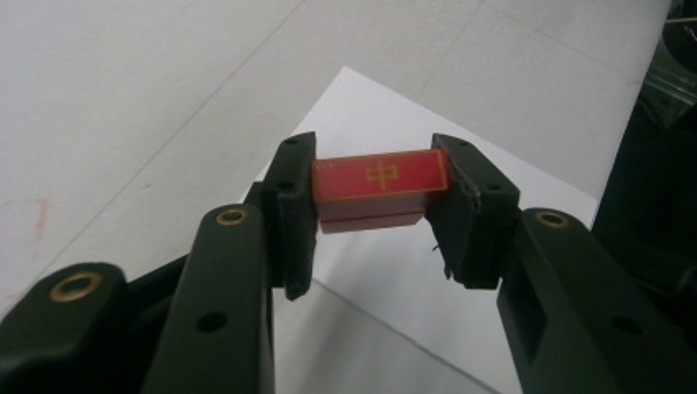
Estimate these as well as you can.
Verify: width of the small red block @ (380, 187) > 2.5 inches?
no
